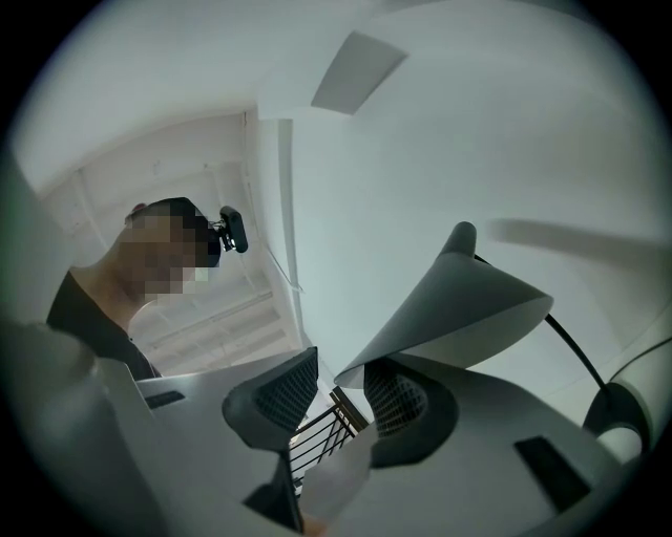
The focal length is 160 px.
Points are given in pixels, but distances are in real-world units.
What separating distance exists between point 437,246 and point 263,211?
4.662 ft

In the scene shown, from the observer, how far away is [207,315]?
218.3 cm

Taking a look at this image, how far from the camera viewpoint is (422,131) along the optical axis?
243 mm

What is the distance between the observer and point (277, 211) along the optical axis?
0.938 meters

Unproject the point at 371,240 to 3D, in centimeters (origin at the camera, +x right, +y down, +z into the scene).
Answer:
(9.1, -9.4, 48.7)

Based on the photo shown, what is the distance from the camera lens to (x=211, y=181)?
1145 mm

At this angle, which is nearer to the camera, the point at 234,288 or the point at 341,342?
the point at 341,342

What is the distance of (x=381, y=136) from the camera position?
317mm

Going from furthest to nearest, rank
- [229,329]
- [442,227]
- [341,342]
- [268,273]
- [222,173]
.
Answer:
1. [229,329]
2. [268,273]
3. [222,173]
4. [341,342]
5. [442,227]

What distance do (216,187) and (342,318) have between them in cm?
166.5

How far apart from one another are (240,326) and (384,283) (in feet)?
11.665

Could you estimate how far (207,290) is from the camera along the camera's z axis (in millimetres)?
1907

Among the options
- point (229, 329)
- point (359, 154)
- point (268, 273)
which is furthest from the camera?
point (229, 329)

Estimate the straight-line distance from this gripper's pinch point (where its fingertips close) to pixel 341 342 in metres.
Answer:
1.012

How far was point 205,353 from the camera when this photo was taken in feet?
8.603

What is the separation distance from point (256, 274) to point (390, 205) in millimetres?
2399

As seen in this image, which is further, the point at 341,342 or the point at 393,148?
the point at 341,342

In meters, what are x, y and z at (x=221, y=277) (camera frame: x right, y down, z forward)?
(-1.735, 0.097, 1.953)

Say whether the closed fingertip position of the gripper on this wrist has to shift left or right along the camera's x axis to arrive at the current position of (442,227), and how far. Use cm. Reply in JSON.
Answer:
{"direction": "right", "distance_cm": 22.0}

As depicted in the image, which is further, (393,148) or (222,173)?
(222,173)

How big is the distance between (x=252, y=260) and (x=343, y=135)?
2.124 meters

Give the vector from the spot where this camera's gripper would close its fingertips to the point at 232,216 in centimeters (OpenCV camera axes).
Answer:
(-21.3, -16.2, 16.7)

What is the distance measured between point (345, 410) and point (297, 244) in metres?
2.755

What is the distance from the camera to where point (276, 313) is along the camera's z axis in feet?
11.109

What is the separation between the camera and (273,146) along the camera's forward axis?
67.8 centimetres

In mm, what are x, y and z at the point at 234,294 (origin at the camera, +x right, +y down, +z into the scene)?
(-1770, 389, 2312)

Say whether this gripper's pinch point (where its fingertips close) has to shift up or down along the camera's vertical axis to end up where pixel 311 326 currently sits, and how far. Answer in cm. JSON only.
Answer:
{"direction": "down", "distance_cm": 52.1}
